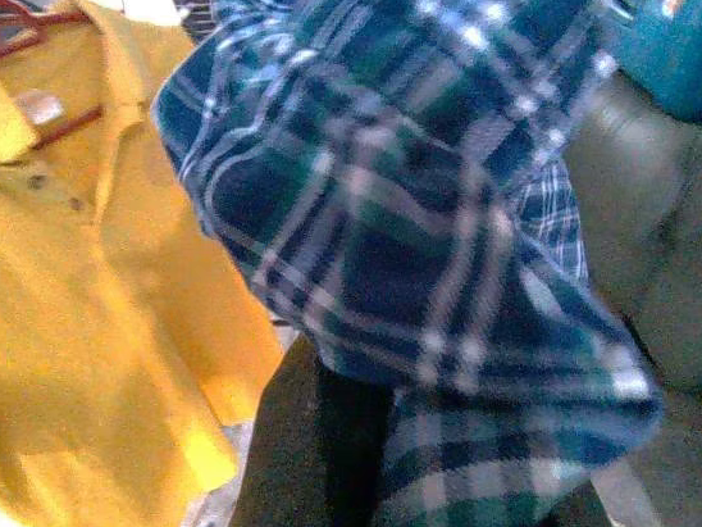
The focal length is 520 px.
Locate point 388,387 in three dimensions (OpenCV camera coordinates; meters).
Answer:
(0.005, 0.016, 0.067)

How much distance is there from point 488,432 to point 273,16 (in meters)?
0.08

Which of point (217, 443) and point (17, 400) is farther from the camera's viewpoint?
point (217, 443)

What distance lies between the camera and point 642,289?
883mm

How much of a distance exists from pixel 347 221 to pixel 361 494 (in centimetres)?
3.3

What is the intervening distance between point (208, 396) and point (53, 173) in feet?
0.94

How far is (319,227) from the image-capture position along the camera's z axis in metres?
0.07

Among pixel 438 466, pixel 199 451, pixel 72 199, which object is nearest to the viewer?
pixel 438 466

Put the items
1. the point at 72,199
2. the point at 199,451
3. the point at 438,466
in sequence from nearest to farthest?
the point at 438,466
the point at 72,199
the point at 199,451

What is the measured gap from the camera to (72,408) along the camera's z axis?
17.15 inches

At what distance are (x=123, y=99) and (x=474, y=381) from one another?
0.42 m

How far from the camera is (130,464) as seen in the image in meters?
0.49

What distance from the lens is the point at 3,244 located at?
0.38 metres

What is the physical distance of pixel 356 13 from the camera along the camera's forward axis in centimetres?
8.2

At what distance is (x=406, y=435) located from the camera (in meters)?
0.06

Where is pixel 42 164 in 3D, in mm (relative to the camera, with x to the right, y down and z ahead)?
(-230, -74, 378)

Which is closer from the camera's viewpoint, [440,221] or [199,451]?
[440,221]

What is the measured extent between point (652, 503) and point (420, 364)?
1008mm

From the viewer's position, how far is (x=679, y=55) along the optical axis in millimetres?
754

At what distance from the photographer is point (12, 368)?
395 mm

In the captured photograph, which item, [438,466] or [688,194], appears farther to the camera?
[688,194]

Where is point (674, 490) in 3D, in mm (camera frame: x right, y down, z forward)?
(532, 373, 876)
